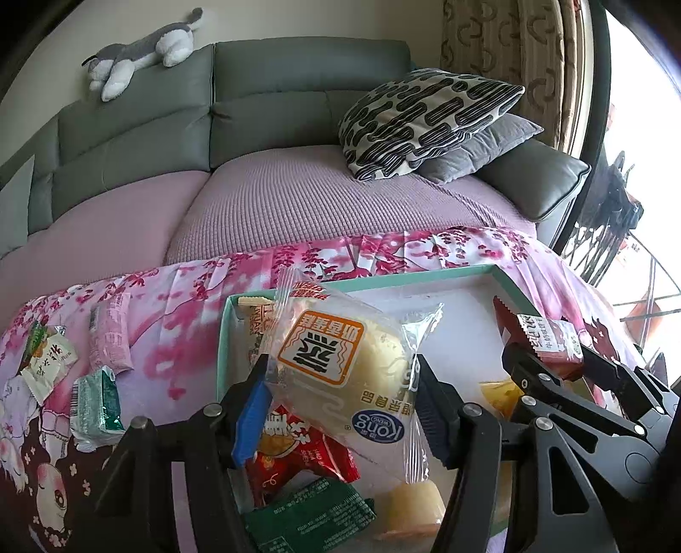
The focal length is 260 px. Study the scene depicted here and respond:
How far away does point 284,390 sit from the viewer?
10.7 centimetres

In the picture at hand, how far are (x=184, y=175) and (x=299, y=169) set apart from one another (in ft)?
1.395

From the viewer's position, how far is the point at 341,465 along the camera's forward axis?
0.372 feet

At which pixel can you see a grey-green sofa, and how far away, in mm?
(298, 98), 689 mm

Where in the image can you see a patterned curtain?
[502, 47]

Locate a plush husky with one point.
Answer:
(145, 47)

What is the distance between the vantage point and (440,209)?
1.388 ft

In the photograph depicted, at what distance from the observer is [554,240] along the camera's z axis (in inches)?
22.74

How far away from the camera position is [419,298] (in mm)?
257

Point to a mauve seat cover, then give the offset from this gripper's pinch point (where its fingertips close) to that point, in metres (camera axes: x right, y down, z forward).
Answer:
(324, 204), offset (-0.024, -0.175, 0.270)

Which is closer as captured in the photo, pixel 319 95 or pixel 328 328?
pixel 328 328

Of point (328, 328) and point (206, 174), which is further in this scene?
point (206, 174)

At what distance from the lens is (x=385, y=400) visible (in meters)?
0.097

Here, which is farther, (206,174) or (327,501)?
(206,174)

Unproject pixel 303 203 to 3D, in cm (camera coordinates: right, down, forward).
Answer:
(-5.8, -14.4, 40.2)

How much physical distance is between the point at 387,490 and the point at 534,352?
0.126m

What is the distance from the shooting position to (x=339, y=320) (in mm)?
105

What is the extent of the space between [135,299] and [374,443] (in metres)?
0.300

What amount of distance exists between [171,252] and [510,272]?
0.514 metres

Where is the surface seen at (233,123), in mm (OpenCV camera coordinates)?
(-342, -545, 662)

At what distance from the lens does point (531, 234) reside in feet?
1.584
